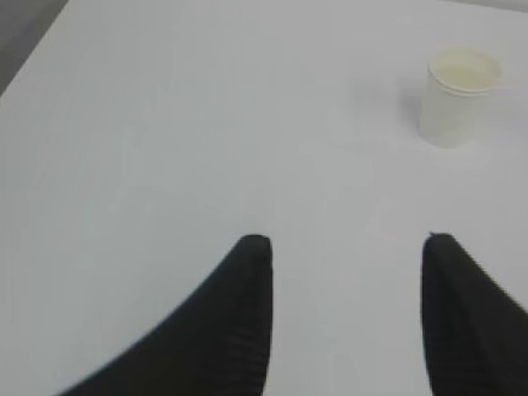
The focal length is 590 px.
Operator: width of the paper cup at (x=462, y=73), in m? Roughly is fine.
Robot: 0.05 m
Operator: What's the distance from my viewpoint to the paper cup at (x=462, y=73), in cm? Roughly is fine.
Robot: 59 cm
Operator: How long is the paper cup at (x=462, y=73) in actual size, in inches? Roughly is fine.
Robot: 4 in
